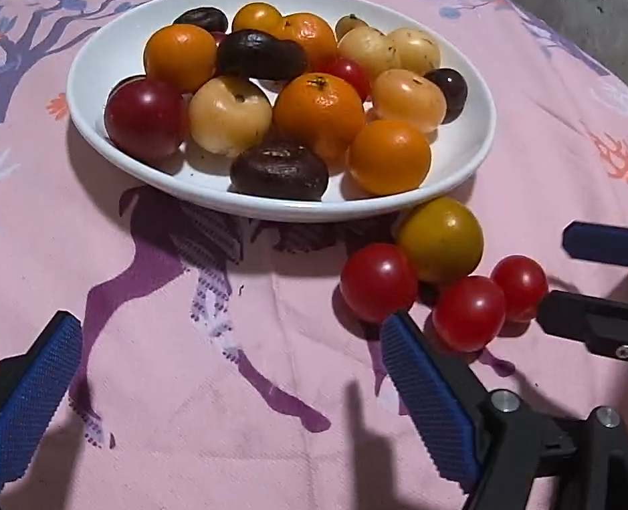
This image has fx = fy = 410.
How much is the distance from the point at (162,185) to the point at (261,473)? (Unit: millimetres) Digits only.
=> 111
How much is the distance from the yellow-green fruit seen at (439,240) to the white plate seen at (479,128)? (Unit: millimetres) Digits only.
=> 94
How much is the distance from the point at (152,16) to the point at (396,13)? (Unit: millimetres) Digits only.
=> 191
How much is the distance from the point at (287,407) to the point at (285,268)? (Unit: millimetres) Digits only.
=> 59
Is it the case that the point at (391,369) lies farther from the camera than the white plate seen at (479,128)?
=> nope
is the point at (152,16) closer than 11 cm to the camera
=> nope
